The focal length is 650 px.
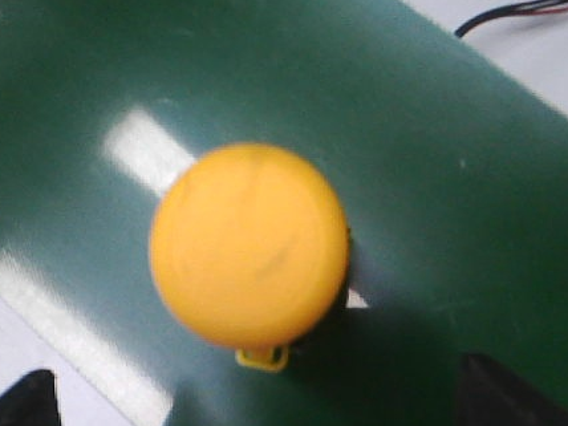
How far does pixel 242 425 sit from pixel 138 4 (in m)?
0.139

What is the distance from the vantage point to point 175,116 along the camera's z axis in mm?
210

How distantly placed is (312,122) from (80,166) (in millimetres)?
76

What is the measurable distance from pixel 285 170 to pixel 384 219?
0.247 ft

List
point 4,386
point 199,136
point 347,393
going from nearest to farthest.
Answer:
point 347,393
point 199,136
point 4,386

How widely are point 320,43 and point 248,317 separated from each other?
0.116m

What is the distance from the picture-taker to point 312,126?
206 millimetres

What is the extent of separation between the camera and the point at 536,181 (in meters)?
0.190

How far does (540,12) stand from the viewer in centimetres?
26.5

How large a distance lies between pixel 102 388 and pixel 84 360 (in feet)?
0.034

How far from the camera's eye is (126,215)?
0.205m

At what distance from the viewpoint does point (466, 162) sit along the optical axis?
7.66 inches

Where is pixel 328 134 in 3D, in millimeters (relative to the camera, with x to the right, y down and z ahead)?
(14, -24, 205)

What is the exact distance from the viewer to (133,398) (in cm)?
19.3

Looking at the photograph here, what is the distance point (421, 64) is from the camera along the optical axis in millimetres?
202

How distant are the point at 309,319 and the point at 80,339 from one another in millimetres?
103

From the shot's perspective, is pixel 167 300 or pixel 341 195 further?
pixel 341 195

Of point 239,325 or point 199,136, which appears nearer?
point 239,325

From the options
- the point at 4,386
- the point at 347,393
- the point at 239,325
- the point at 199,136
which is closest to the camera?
the point at 239,325

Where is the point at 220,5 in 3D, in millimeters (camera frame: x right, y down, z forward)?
(-21, -68, 216)

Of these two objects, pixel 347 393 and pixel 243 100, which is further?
pixel 243 100

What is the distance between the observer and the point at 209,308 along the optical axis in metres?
0.123

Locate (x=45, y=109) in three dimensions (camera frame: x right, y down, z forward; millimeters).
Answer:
(-79, -34, 216)
